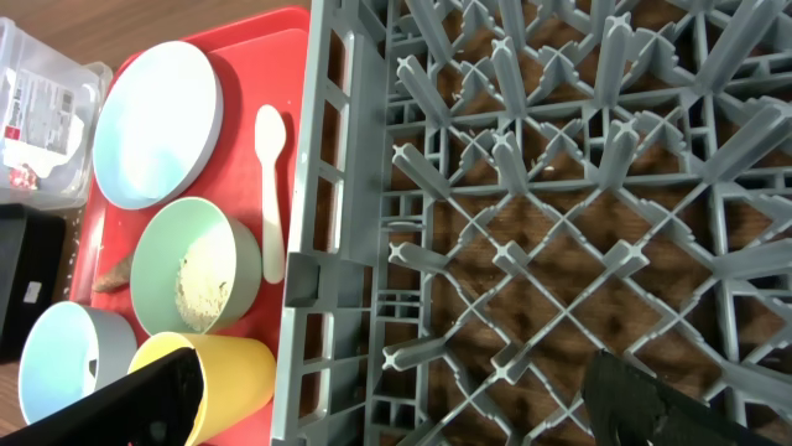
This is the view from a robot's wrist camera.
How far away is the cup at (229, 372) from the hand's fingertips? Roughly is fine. I estimate 8 inches.
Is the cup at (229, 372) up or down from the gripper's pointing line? Shift down.
